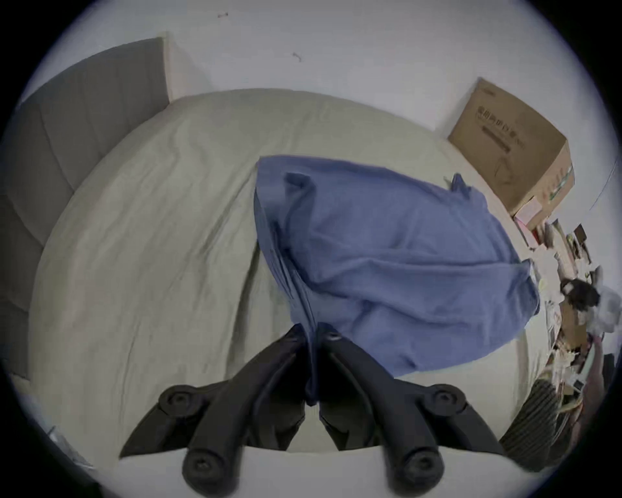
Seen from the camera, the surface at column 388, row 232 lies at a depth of 22.0 centimetres.
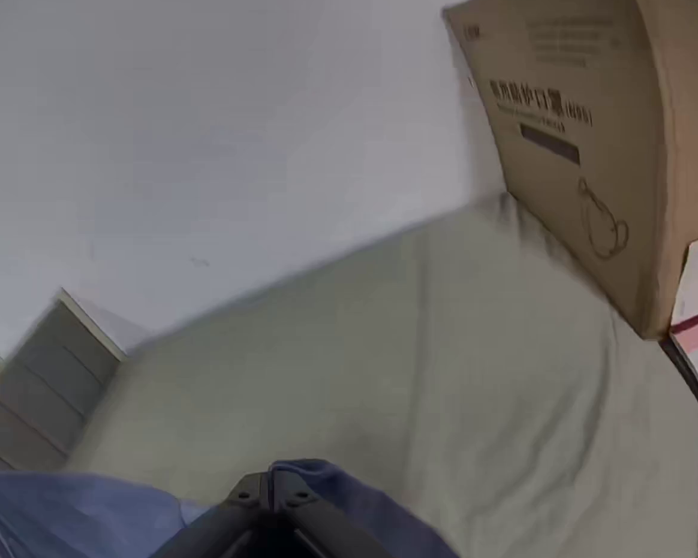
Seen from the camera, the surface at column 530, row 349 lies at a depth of 48.7 centimetres.
